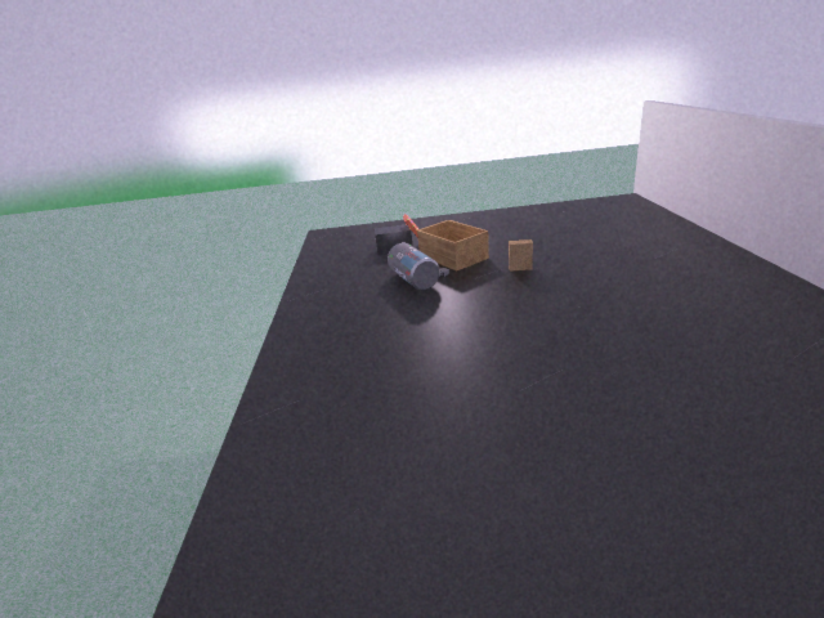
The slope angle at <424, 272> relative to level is 90°.
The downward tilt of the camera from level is 27°.
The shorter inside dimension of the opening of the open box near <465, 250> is 88 mm.
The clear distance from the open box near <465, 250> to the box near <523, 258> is 70 mm.
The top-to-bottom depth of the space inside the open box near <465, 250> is 60 mm.
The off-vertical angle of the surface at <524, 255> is 0°.
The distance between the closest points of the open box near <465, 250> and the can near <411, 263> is 48 mm.
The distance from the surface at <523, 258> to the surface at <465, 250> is 123 mm.
